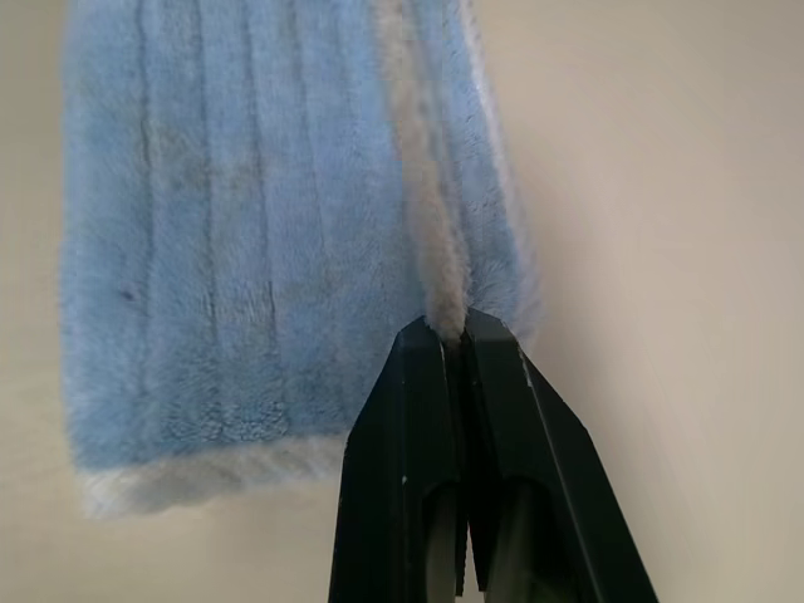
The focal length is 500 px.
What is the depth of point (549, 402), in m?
0.067
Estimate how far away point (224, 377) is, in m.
0.097
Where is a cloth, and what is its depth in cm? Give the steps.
Location: (289, 187)
Edge pixels: (62, 258), (532, 258)
Size in pixels = 532 - 62 = 470 px
Physical size ~ 10.5 cm
Depth = focal length * physical size / size in pixels = 500 * 10.5 / 470 = 11.2 cm
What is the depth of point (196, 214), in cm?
11.0
